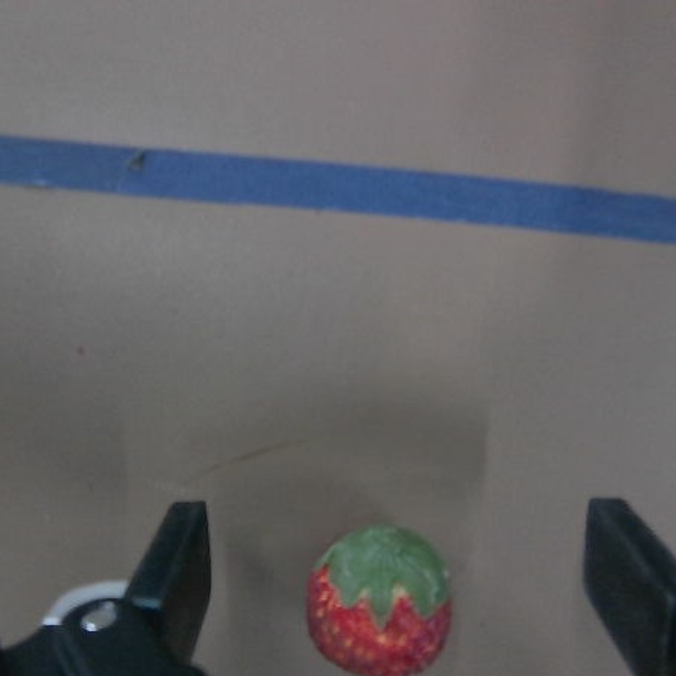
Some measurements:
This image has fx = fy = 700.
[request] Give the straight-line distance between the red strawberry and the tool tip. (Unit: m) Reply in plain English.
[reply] The separation between the fingertips and the red strawberry measures 0.018 m.
